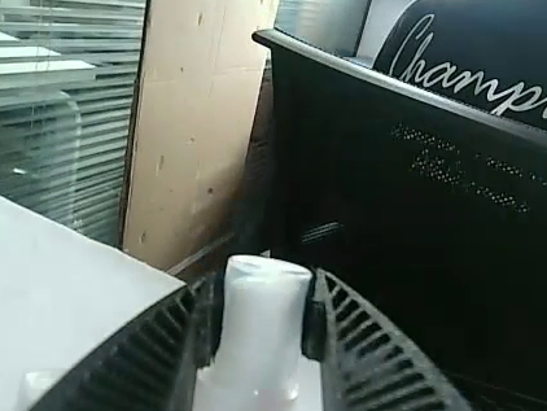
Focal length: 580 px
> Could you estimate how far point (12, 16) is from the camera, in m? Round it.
0.87
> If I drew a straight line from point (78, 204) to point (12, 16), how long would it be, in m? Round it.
0.38
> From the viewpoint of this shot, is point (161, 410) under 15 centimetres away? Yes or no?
yes
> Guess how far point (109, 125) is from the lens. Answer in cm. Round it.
112
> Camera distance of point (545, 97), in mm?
574
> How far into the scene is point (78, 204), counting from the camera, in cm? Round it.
113
